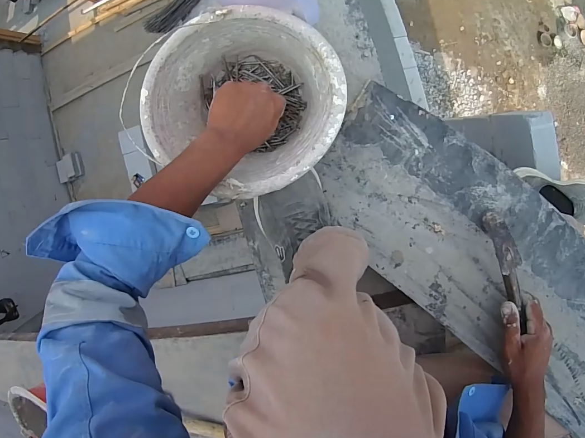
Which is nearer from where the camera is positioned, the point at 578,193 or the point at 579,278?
the point at 579,278

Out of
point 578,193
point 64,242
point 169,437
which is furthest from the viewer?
point 578,193

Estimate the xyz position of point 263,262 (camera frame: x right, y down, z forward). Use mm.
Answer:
(-51, 77, 609)

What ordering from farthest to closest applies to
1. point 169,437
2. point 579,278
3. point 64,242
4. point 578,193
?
point 578,193 → point 579,278 → point 64,242 → point 169,437

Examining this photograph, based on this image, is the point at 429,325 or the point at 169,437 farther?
the point at 429,325

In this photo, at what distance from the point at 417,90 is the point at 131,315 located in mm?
1570

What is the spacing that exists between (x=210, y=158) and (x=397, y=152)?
10.95 inches

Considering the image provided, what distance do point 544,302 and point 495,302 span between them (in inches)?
3.27

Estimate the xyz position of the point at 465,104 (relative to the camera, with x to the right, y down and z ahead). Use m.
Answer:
(2.686, -1.772, 4.605)

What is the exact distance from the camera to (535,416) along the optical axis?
304 millimetres

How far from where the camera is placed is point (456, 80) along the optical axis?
4.566 metres

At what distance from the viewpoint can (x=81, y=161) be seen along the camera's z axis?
2.482m

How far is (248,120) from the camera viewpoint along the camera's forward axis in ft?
1.327

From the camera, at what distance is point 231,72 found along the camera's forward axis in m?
0.501

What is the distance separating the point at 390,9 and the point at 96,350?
1718 millimetres

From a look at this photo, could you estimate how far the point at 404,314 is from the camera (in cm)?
54.7

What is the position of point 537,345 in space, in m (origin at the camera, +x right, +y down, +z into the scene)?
(0.310, 0.158, 0.329)

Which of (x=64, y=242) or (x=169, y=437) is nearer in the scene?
(x=169, y=437)

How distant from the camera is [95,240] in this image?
28.6 centimetres

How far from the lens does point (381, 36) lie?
1.519 meters

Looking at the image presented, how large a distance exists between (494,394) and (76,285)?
0.533 m

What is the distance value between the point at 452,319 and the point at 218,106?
446 millimetres

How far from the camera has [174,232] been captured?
1.085 feet
